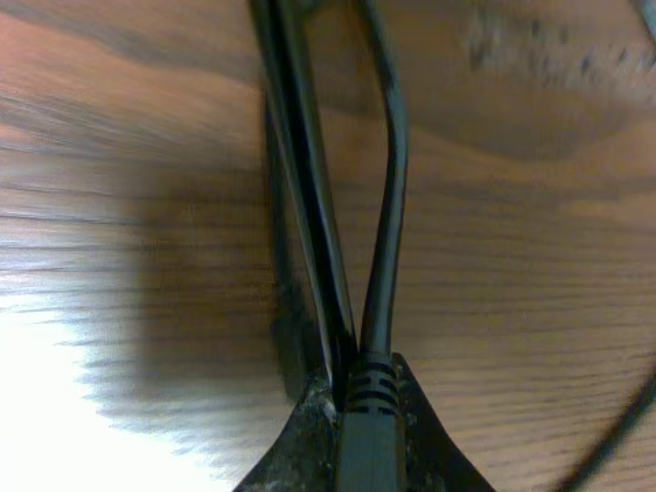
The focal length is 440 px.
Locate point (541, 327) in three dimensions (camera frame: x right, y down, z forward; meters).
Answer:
(0.068, 0.026, 0.137)

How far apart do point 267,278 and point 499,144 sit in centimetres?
7.6

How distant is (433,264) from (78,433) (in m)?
0.10

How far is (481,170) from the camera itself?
0.409 feet

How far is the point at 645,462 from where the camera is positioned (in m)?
0.16

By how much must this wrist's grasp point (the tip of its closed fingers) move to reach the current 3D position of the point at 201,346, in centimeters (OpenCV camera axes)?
(-3.5, -1.1, 1.2)

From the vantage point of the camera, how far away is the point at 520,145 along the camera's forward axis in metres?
0.13

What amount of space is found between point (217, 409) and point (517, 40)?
0.423 ft

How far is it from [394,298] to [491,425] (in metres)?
0.06

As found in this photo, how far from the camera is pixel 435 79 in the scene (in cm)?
11.7

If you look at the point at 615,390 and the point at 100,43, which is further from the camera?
the point at 615,390

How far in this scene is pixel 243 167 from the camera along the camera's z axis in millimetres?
106

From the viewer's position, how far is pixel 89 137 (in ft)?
0.31

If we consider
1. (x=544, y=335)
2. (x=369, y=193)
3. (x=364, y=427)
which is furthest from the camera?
(x=544, y=335)

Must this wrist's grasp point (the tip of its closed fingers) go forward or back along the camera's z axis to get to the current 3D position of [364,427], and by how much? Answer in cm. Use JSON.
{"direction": "back", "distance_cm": 2.6}

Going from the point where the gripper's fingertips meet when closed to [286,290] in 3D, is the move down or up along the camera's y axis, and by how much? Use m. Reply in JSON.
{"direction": "up", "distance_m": 0.023}

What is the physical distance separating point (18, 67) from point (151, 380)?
7.1 cm

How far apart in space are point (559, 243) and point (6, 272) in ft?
0.48

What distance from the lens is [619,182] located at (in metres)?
0.14

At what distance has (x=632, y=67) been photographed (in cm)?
13.7

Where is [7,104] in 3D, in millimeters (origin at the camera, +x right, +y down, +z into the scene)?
(-64, -28, 91)

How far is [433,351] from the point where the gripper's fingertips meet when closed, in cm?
4.1

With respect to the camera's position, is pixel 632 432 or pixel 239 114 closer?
pixel 239 114

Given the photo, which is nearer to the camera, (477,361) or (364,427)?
(364,427)

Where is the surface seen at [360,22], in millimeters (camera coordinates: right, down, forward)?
(8, -56, 110)

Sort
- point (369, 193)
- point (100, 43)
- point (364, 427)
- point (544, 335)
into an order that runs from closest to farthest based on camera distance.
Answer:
1. point (364, 427)
2. point (100, 43)
3. point (369, 193)
4. point (544, 335)

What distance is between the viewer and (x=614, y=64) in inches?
5.32
